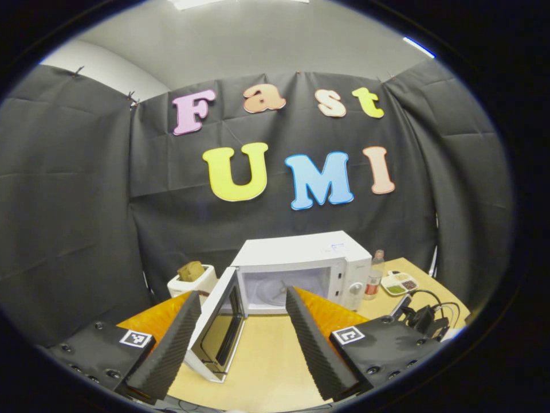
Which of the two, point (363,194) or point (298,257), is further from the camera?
point (363,194)
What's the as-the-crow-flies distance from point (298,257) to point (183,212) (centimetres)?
67.2 centimeters
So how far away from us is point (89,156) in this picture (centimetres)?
54.3 centimeters
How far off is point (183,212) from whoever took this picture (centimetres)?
88.7 centimeters
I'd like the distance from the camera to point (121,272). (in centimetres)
66.0 centimeters
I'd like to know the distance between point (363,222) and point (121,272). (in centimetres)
141.4 centimeters
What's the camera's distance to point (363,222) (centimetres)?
99.8 centimeters
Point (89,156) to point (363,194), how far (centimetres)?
156.5 centimeters
